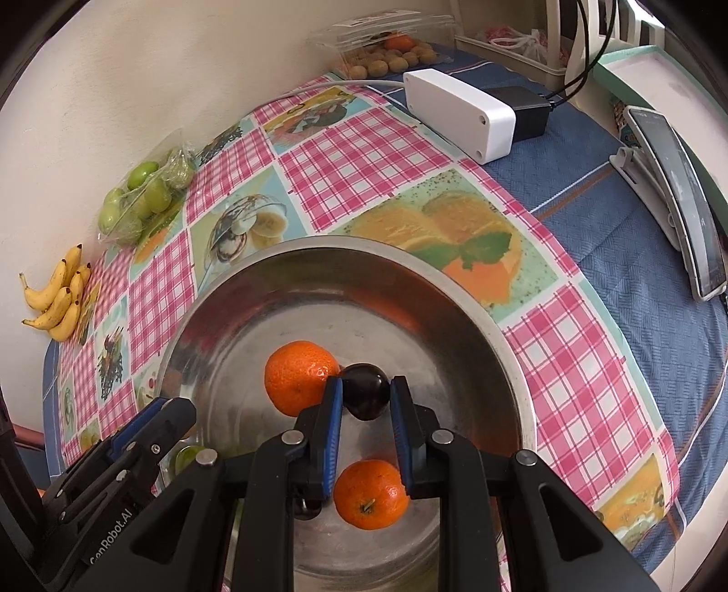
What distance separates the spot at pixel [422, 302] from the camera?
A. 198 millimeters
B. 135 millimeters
B. 135 millimeters

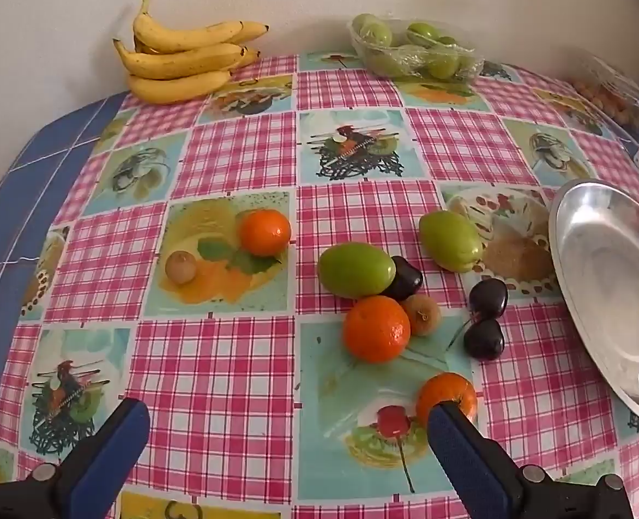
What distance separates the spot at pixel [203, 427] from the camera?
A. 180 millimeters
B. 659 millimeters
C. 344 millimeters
A. 180 millimeters

